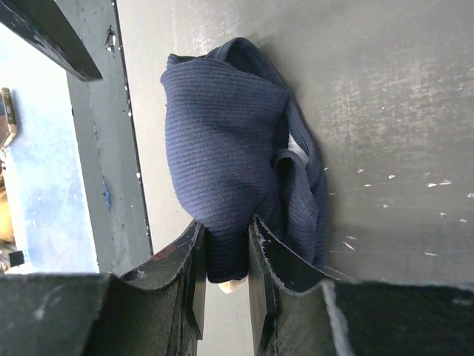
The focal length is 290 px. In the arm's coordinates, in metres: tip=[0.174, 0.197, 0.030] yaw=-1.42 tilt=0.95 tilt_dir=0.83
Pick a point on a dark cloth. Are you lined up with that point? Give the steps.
Dark cloth: pixel (232, 113)
Going straight down, the gripper lands at: (257, 210)
Gap right in the image ≈ 0.012 m, ignoring height (the point only appears left of the landing spot because of the viewpoint)
Gap up in the image ≈ 0.053 m
Image right, in the arm's axes = (cos(yaw), sin(yaw)) = (cos(-1.42), sin(-1.42)) = (0.150, -0.989)
Image up, in the arm's axes = (-sin(yaw), cos(yaw)) = (0.989, 0.150)
Move = gap right · image right + gap up · image up = 0.012 · (0.150, -0.989) + 0.053 · (0.989, 0.150) = (0.054, -0.004) m
Target = tip + move = (0.174, 0.197) + (0.054, -0.004) = (0.228, 0.193) m
Distance to move = √(0.054² + (-0.004)²) = 0.054 m
Lined up (within 0.02 m)? 0.054 ≥ 0.02, so no
